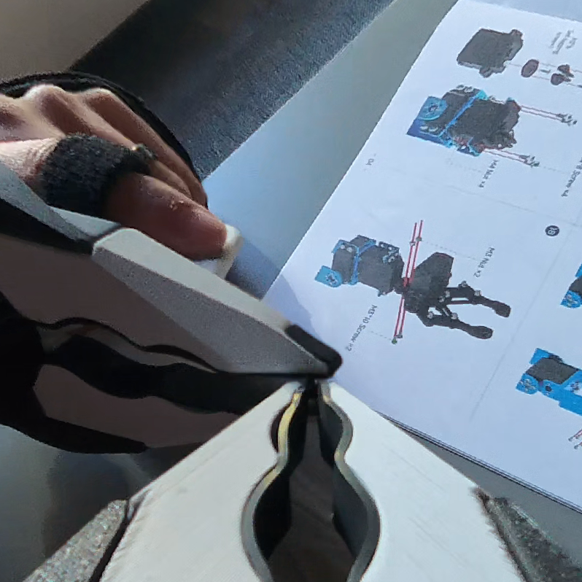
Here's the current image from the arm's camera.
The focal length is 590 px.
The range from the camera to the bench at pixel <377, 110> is 30.6 cm.
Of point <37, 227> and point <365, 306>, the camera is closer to point <37, 227>.
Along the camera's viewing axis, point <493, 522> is 8.3 cm out.
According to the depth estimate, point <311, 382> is 14.4 cm from the camera.
